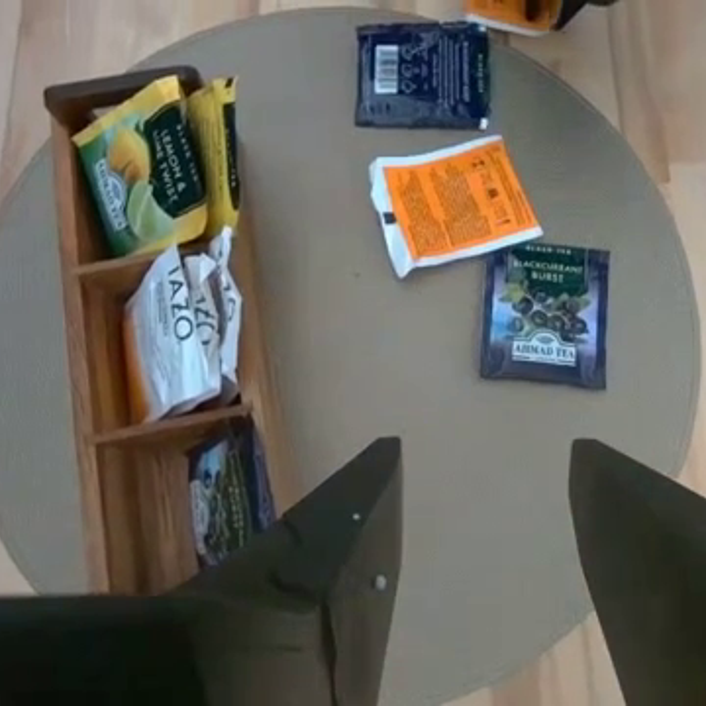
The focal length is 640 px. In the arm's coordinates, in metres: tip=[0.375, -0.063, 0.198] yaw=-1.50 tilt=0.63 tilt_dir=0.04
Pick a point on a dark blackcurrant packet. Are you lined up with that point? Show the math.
Dark blackcurrant packet: at (548, 312)
Where the gripper would land if lowered straight down: (448, 507)
Offset right in the picture ~ 0.051 m
Offset up in the picture ~ 0.098 m
Picture right, in the arm's axes = (cos(yaw), sin(yaw)) = (cos(-1.50), sin(-1.50)) = (0.071, -0.997)
Picture up, in the arm's axes = (-sin(yaw), cos(yaw)) = (0.997, 0.071)
Move = offset right * picture right + offset up * picture up = 0.051 * (0.071, -0.997) + 0.098 * (0.997, 0.071) = (0.101, -0.044) m
Goal = tip + move = (0.375, -0.063) + (0.101, -0.044) = (0.476, -0.107) m
Length of the move = sqrt(0.101**2 + (-0.044)**2) = 0.110 m
Lined up (within 0.02 m)? 0.110 >= 0.02, so no
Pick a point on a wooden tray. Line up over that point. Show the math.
Wooden tray: at (108, 357)
Where the gripper would land if lowered straight down: (448, 507)
Offset right in the picture ~ -0.157 m
Offset up in the picture ~ 0.065 m
Picture right, in the arm's axes = (cos(yaw), sin(yaw)) = (cos(-1.50), sin(-1.50)) = (0.071, -0.997)
Picture up, in the arm's axes = (-sin(yaw), cos(yaw)) = (0.997, 0.071)
Move = offset right * picture right + offset up * picture up = -0.157 * (0.071, -0.997) + 0.065 * (0.997, 0.071) = (0.054, 0.161) m
Goal = tip + move = (0.375, -0.063) + (0.054, 0.161) = (0.429, 0.098) m
Length of the move = sqrt(0.054**2 + 0.161**2) = 0.170 m
Already lined up (within 0.02 m)? 0.170 >= 0.02, so no
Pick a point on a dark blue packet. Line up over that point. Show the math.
Dark blue packet: at (422, 73)
Where the gripper would land if lowered straight down: (448, 507)
Offset right in the picture ~ -0.014 m
Offset up in the picture ~ 0.239 m
Picture right, in the arm's axes = (cos(yaw), sin(yaw)) = (cos(-1.50), sin(-1.50)) = (0.071, -0.997)
Picture up, in the arm's axes = (-sin(yaw), cos(yaw)) = (0.997, 0.071)
Move = offset right * picture right + offset up * picture up = -0.014 * (0.071, -0.997) + 0.239 * (0.997, 0.071) = (0.237, 0.031) m
Goal = tip + move = (0.375, -0.063) + (0.237, 0.031) = (0.612, -0.032) m
Length of the move = sqrt(0.237**2 + 0.031**2) = 0.239 m
Already lined up (within 0.02 m)? 0.239 >= 0.02, so no
